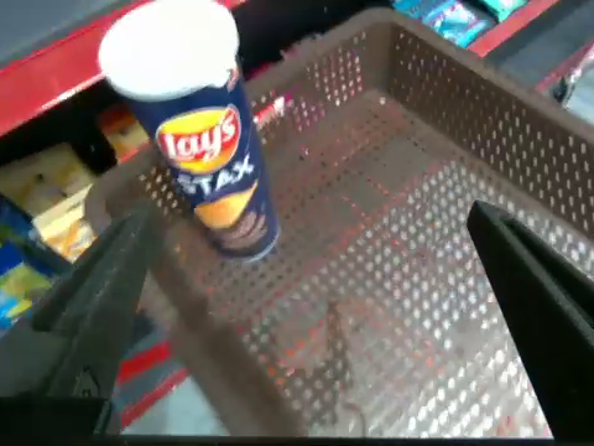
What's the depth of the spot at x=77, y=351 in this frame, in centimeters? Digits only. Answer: 7.1
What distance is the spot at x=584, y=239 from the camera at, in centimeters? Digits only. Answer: 36.1
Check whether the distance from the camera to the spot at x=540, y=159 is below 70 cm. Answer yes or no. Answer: yes
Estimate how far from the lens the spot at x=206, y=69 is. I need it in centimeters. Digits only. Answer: 19.0
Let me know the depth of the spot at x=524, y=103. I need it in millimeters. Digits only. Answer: 345
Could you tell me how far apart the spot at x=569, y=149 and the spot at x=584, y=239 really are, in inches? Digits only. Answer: 3.4
